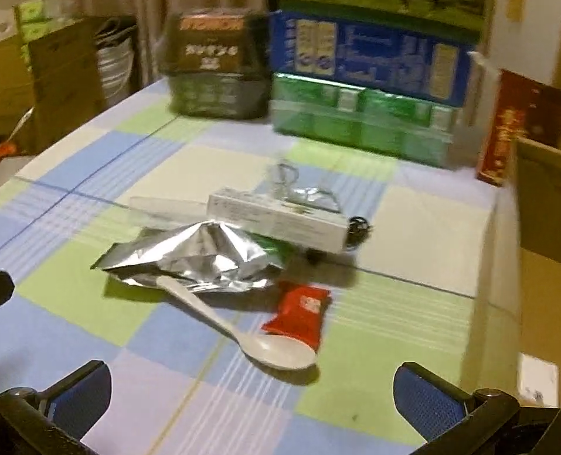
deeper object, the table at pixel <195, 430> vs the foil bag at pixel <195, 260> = the foil bag
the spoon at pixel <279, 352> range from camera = 31.8 cm
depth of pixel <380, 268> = 41.9 cm
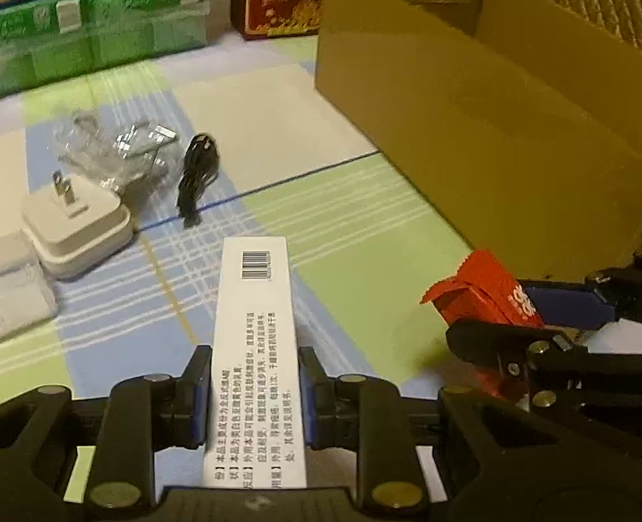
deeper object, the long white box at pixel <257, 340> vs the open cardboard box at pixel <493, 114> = the open cardboard box
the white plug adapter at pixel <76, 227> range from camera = 25.4 cm
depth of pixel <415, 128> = 33.2 cm
